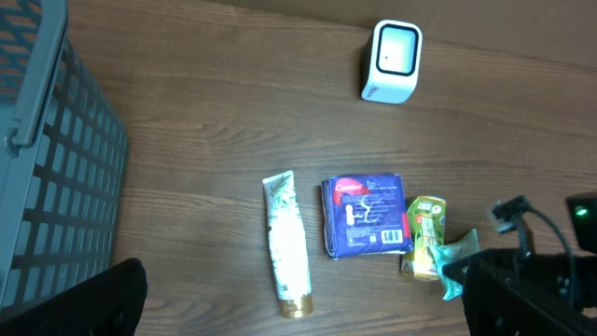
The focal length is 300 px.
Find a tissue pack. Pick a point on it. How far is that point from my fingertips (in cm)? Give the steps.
Where the fingertips would meet: at (297, 276), depth ≈ 9.5 cm
Tissue pack: at (366, 230), depth ≈ 45.6 cm
Forward = object depth - fingertip depth = 45.6 - 9.5 = 36.1 cm
Right of the fingertips ≈ 9.9 cm
Down from the fingertips ≈ 5.8 cm
Distance = √(forward² + right² + down²) = √(36.1² + 9.9² + 5.8²) = 37.9 cm
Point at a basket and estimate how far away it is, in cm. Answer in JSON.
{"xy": [62, 134], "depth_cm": 28.0}
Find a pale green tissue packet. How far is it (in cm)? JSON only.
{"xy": [449, 253], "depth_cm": 48.4}
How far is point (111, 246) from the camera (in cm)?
43.3
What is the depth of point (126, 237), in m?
0.456
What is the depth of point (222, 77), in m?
0.544
